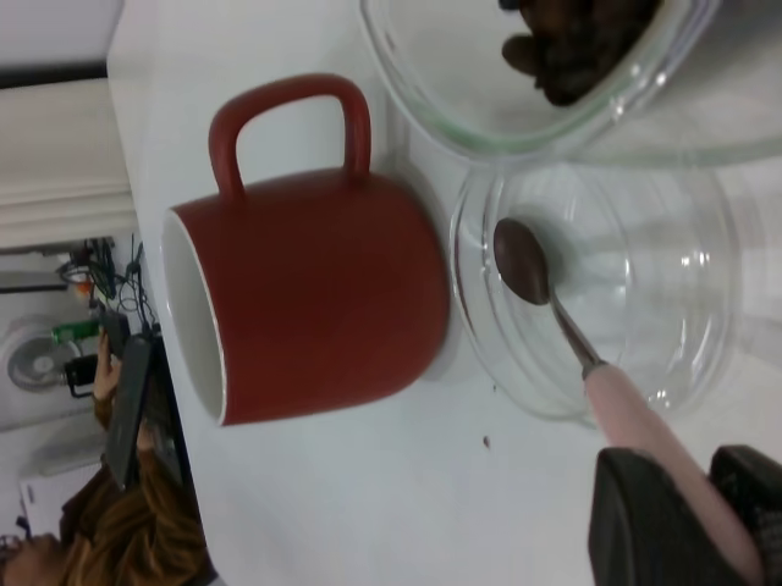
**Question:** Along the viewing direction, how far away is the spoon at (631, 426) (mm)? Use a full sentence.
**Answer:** The spoon at (631, 426) lies at roughly 130mm from the camera.

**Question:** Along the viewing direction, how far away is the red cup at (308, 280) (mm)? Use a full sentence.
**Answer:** The red cup at (308, 280) lies at roughly 241mm from the camera.

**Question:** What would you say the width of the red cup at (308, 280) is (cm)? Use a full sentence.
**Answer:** In reality, the red cup at (308, 280) is 10.5cm wide.

